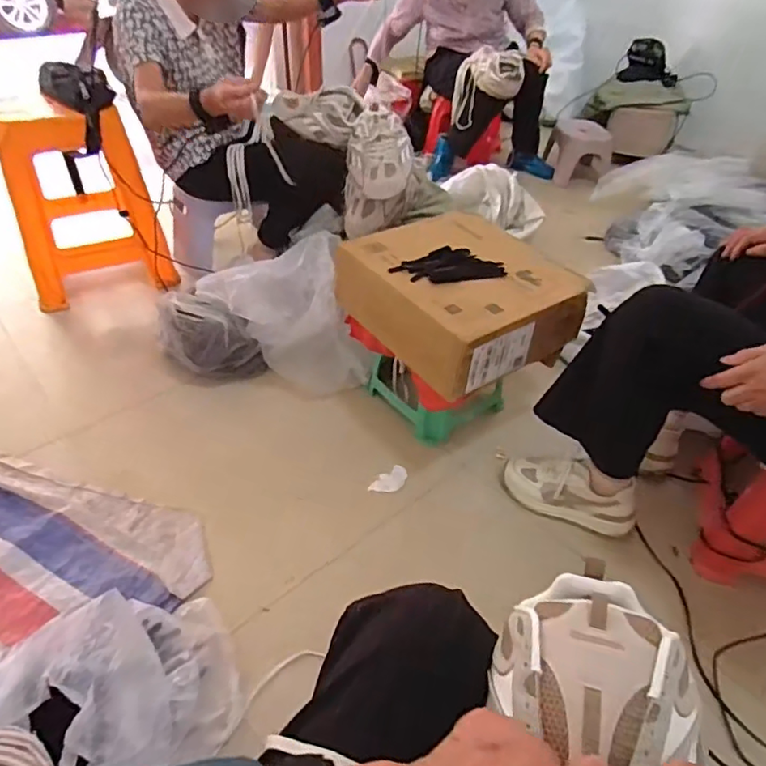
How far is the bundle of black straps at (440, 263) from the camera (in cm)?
105.9
